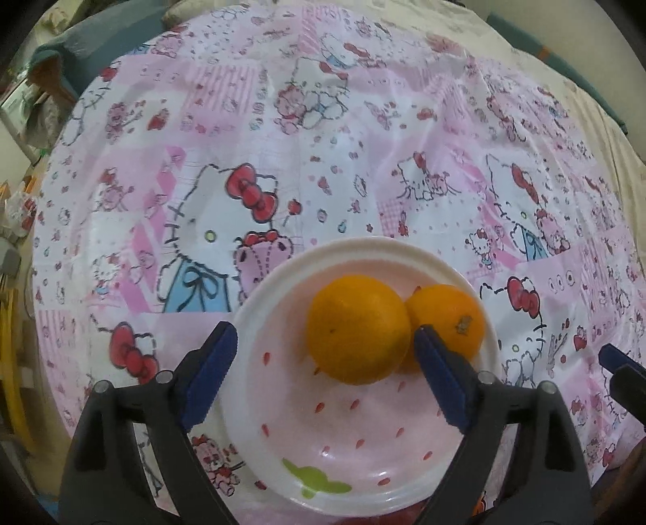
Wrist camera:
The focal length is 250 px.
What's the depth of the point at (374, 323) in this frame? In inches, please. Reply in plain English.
The point at (374, 323) is at a depth of 4.8 in.
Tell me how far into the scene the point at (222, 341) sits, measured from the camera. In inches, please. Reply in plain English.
The image puts the point at (222, 341) at a depth of 3.8 in.
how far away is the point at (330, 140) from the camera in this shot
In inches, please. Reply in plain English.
From the lens, the point at (330, 140) is about 8.3 in away.
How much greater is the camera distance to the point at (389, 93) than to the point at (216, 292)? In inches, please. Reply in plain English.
Measured from the camera, the point at (389, 93) sits behind the point at (216, 292) by 4.6 in.
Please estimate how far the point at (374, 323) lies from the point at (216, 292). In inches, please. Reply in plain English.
Between the point at (374, 323) and the point at (216, 292), the distance is 4.1 in.
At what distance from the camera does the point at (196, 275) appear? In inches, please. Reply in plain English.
In camera coordinates, the point at (196, 275) has a depth of 6.2 in.
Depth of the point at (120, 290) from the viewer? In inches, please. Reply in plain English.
The range from the camera to the point at (120, 290) is 5.3 in.
